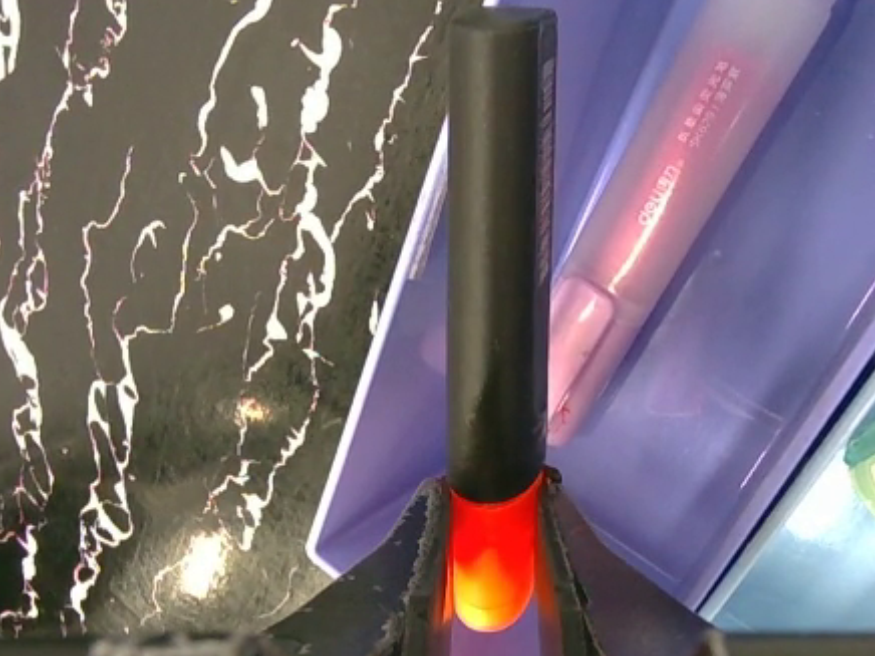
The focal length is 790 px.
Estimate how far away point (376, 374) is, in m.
0.150
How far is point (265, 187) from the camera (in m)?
0.236
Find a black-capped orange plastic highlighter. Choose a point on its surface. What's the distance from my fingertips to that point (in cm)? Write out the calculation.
Where the fingertips would meet: at (496, 500), depth ≈ 14.9 cm
Black-capped orange plastic highlighter: at (500, 47), depth ≈ 10.0 cm
Ahead = object depth - fingertip depth = 10.0 - 14.9 = -4.9 cm
Right of the fingertips ≈ 0.1 cm
Down from the fingertips ≈ -6.4 cm
Total distance = √(ahead² + right² + down²) = √((-4.9)² + 0.1² + (-6.4)²) = 8.1 cm
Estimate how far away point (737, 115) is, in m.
0.159
